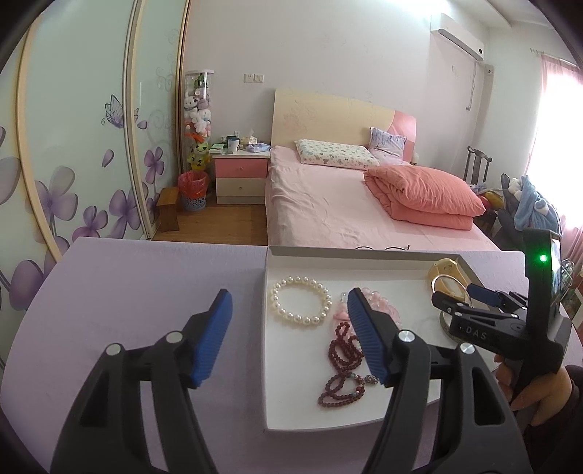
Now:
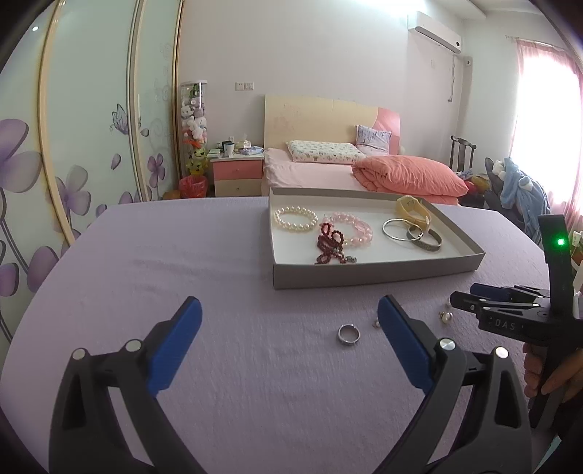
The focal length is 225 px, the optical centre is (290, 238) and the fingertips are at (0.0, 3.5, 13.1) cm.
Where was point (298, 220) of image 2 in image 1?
[304, 303]
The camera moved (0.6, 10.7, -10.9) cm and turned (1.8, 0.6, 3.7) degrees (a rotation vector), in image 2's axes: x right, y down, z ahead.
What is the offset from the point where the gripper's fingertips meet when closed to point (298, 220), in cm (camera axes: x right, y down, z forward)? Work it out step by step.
In image 1: (304, 303)
Lens distortion: small
With the camera's turn undone = (304, 303) rotated by (-1.8, -0.6, -3.7) degrees = (306, 310)
Disparity in y = 310 - 220 = 90 px
Pixels from centre = 310 - 238 = 72 px
Depth = (focal length * move down - pixels from centre * move ahead) / disparity = (225 * 10.7 - 72 * (-10.9)) / 90 = (2407.5 - (-784.8)) / 90 = 3192.3 / 90 = 35.5 cm
Right of the camera = (x - centre x) * depth / focal length = (298 - 290) * 35.5 / 225 = 1.3 cm
Down from the camera = (y - centre y) * depth / focal length = (220 - 238) * 35.5 / 225 = -2.8 cm
Offset = (right, down, depth) - fingertips = (1.3, -2.8, 35.5) - (0.0, 3.5, 13.1) = (1.3, -6.3, 22.4) cm
Between the fingers? no
